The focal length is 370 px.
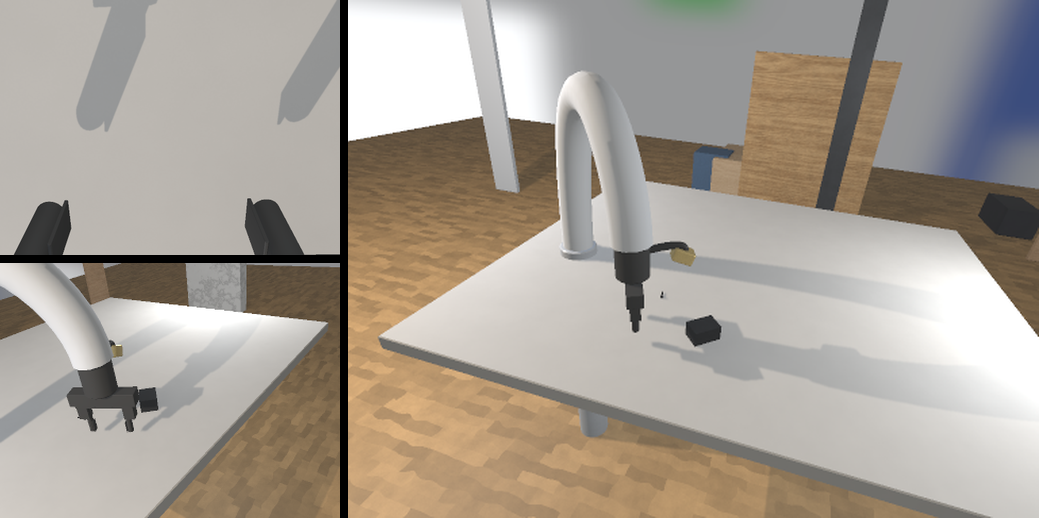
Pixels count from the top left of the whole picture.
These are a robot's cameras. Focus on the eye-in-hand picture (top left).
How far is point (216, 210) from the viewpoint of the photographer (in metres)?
0.165

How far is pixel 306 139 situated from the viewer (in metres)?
0.154

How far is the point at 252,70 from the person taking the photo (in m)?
0.143

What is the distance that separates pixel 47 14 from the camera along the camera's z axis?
0.131 meters

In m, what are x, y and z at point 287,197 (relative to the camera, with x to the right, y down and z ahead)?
(0.052, 0.031, 0.164)

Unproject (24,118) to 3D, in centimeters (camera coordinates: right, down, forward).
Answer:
(-5.7, -0.3, 14.5)

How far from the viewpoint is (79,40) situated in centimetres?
13.5

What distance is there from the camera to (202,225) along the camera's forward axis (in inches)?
6.59

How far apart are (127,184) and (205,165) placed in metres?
0.034

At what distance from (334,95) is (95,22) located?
0.314 ft

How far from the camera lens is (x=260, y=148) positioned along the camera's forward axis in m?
0.155

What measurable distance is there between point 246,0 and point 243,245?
10.8cm

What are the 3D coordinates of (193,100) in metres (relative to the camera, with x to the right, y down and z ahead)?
(0.009, -0.010, 0.146)

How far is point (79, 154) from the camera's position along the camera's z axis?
15.1cm

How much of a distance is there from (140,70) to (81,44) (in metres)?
0.024

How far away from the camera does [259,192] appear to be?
0.533 ft

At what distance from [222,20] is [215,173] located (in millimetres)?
62
